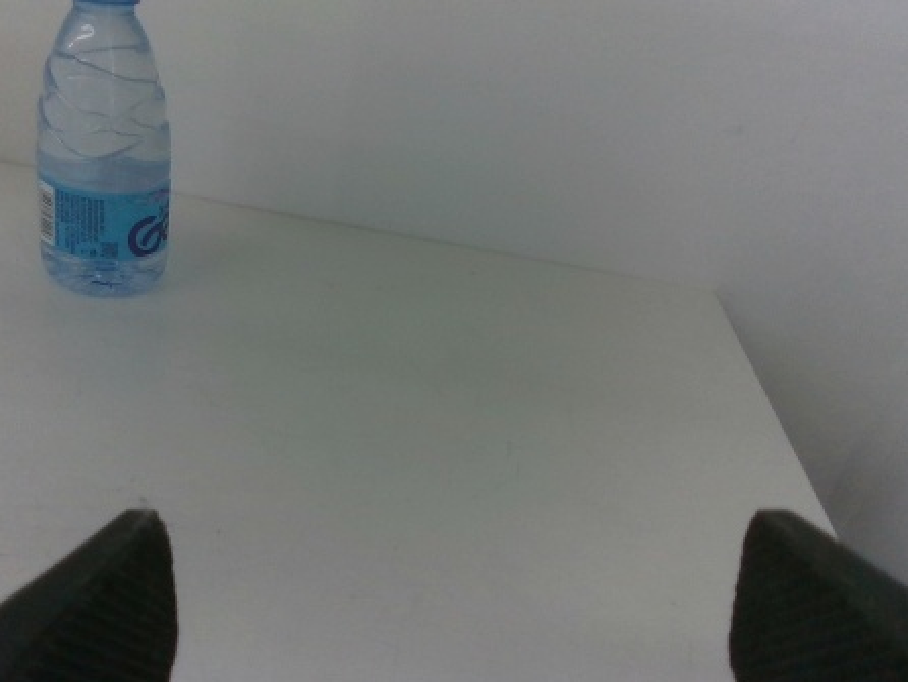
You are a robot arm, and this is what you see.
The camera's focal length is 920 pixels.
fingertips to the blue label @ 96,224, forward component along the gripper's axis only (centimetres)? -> 37.0 cm
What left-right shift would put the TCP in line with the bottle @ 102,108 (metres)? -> left 0.158 m
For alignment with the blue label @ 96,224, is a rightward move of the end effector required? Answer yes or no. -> no
